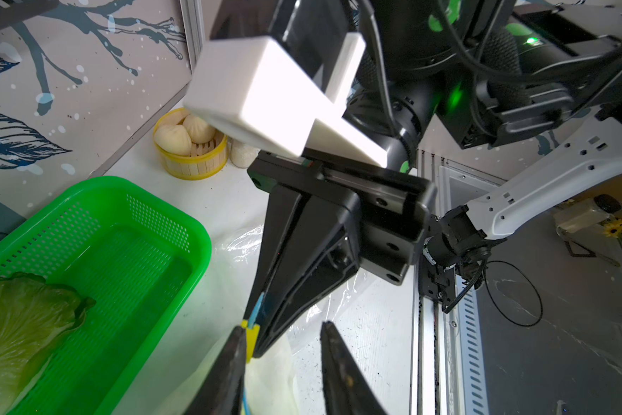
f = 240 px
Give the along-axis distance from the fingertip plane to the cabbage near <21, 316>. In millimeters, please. ~139mm.
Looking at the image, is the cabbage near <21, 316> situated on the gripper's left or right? Left.
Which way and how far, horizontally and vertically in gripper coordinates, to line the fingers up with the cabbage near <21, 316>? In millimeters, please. 322mm to the left, 169mm down.
